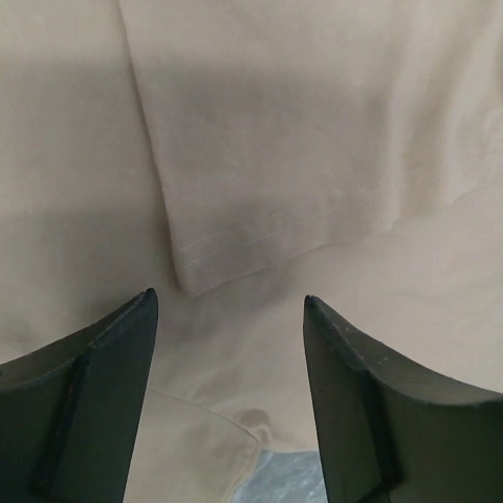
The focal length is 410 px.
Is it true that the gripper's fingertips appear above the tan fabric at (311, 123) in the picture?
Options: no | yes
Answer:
no
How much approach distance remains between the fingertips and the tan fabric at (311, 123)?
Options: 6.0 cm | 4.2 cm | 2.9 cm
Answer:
6.0 cm
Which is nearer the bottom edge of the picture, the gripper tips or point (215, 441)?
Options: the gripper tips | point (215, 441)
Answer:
point (215, 441)
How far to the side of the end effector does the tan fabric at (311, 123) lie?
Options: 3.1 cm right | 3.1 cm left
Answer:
3.1 cm right
